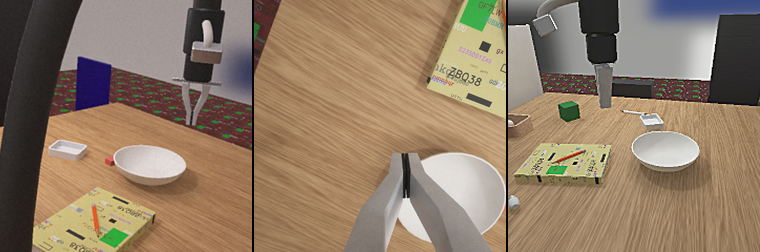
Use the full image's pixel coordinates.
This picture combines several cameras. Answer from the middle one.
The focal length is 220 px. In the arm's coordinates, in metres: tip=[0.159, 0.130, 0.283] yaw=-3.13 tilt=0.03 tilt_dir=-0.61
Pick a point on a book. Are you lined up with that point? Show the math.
Book: pixel (487, 55)
Where the gripper would land: (399, 97)
Offset right in the image: about 0.125 m
Offset up in the image: about 0.065 m
Image right, in the arm's axes = (cos(yaw), sin(yaw)) = (cos(-3.13), sin(-3.13)) = (-1.000, -0.012)
Image up, in the arm's axes = (-sin(yaw), cos(yaw)) = (0.012, -1.000)
Move = offset right * image right + offset up * image up = 0.125 * (-1.000, -0.012) + 0.065 * (0.012, -1.000) = (-0.124, -0.067) m
Goal = tip + move = (0.159, 0.130) + (-0.124, -0.067) = (0.035, 0.063) m
Distance to move = sqrt((-0.124)^2 + (-0.067)^2) = 0.141 m
Lined up (within 0.02 m)? 0.141 >= 0.02, so no
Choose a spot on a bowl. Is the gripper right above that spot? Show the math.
Bowl: pixel (464, 187)
Where the gripper would land: (399, 97)
Offset right in the image: about 0.122 m
Offset up in the image: about -0.172 m
Image right, in the arm's axes = (cos(yaw), sin(yaw)) = (cos(-3.13), sin(-3.13)) = (-1.000, -0.012)
Image up, in the arm's axes = (-sin(yaw), cos(yaw)) = (0.012, -1.000)
Move = offset right * image right + offset up * image up = 0.122 * (-1.000, -0.012) + (-0.172) * (0.012, -1.000) = (-0.124, 0.171) m
Goal = tip + move = (0.159, 0.130) + (-0.124, 0.171) = (0.035, 0.301) m
Distance to move = sqrt((-0.124)^2 + 0.171^2) = 0.211 m
Lined up (within 0.02 m)? 0.211 >= 0.02, so no
